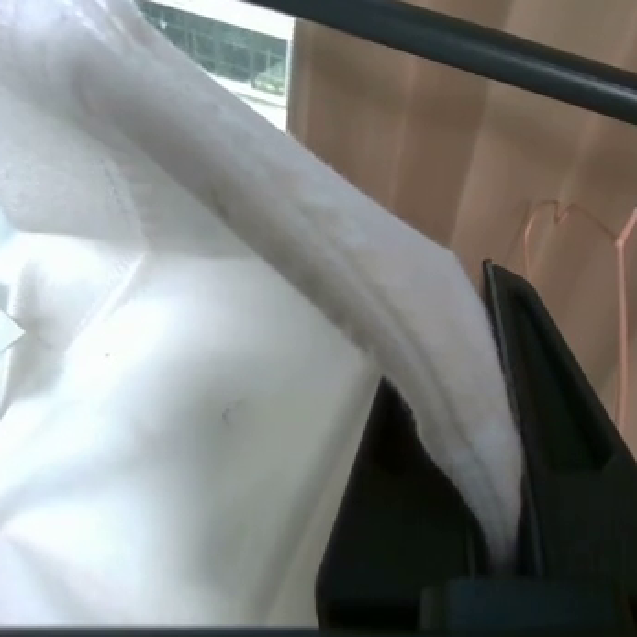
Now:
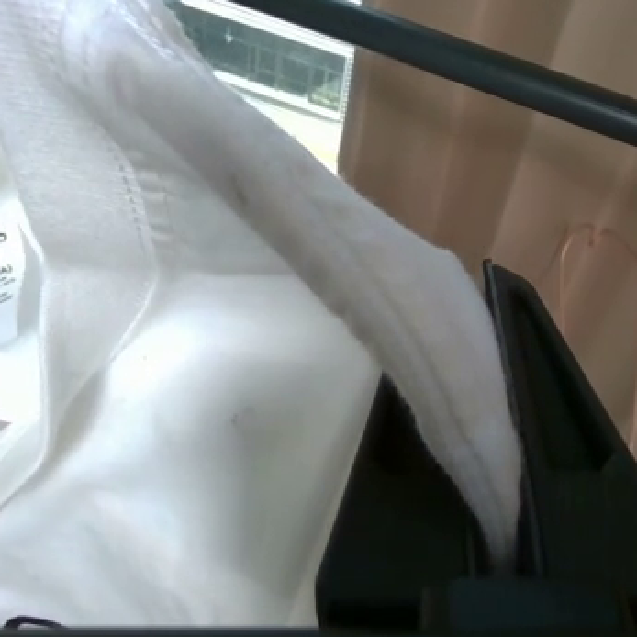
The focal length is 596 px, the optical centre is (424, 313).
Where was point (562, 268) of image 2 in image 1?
[526, 247]
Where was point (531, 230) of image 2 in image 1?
[493, 209]
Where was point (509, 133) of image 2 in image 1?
[465, 107]
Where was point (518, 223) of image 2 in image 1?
[479, 202]
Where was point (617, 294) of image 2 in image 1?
[585, 270]
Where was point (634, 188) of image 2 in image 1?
[597, 159]
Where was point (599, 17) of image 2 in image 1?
out of view
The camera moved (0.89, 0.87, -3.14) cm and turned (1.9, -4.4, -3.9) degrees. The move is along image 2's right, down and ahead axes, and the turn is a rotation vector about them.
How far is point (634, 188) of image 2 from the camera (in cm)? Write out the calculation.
Match in image 1: (597, 159)
Lens distortion: small
Without the rotation = (597, 159) rotated by (-1.9, 4.4, 3.9) degrees = (656, 190)
Shift in x = 656 - 634 = 22 px
Pixels from centre = 656 - 424 = 232 px
Depth = (focal length * move right - pixels from centre * move ahead) / shift = (596 * 0.89 - 232 * (-3.14)) / 22 = (530.44 - (-728.48)) / 22 = 1258.92 / 22 = 57.2 cm
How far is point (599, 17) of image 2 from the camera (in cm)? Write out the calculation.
Match in image 1: out of view, so can't triangulate
Depth ≈ 51.6 cm
